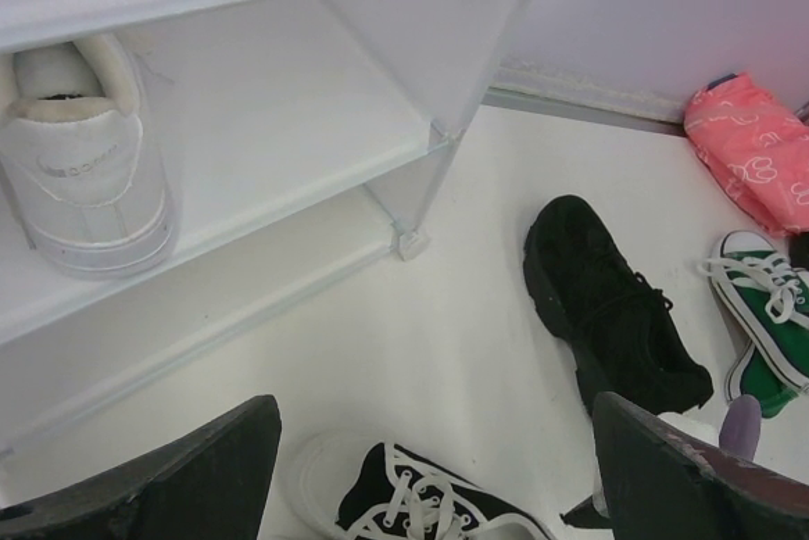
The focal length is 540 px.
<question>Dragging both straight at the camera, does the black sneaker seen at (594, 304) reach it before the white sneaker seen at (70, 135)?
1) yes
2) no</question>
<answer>2</answer>
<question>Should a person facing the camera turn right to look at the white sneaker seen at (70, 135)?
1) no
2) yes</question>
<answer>2</answer>
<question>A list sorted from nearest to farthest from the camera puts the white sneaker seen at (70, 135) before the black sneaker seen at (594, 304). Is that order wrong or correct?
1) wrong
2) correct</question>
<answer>2</answer>
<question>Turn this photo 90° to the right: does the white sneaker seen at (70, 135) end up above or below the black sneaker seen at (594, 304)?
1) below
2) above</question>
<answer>2</answer>
